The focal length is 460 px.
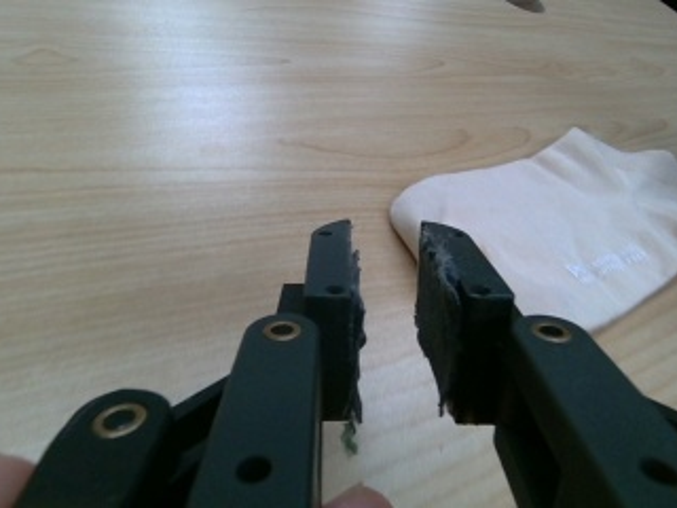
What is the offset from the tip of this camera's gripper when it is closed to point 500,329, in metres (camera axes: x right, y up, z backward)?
(0.017, -0.005, 0.037)

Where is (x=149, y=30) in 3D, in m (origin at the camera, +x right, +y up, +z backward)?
(-0.085, 0.100, -0.206)

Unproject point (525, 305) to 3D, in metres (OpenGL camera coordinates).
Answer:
(0.068, -0.019, -0.165)

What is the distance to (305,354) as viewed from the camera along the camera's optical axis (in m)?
0.07

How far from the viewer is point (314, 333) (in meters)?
0.07

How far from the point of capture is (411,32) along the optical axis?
28.0cm

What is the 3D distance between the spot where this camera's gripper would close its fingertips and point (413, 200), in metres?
0.07

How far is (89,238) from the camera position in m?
0.14

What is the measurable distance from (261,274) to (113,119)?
0.272 feet

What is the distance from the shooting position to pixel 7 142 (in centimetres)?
14.7

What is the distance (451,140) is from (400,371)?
0.13 metres

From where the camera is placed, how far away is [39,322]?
116 millimetres

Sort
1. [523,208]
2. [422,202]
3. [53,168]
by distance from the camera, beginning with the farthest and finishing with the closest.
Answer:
[523,208], [422,202], [53,168]

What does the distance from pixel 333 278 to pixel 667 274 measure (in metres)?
0.19

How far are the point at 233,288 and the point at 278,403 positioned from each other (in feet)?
0.28

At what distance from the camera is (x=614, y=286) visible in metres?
0.19

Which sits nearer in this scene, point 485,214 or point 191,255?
point 191,255

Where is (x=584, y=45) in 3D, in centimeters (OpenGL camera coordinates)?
(19.2, 16.3, -35.5)

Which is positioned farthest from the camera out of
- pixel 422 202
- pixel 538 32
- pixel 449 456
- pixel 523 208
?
pixel 538 32

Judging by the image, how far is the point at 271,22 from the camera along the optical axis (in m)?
0.24

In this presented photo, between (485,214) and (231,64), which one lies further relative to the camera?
(231,64)

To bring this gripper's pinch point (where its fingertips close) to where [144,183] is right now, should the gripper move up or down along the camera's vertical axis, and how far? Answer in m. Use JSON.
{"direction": "up", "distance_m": 0.031}

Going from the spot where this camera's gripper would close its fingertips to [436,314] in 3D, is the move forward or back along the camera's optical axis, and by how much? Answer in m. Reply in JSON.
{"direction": "back", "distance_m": 0.025}

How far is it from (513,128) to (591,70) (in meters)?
0.14

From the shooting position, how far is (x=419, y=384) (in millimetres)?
136

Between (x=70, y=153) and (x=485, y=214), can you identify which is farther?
(x=485, y=214)
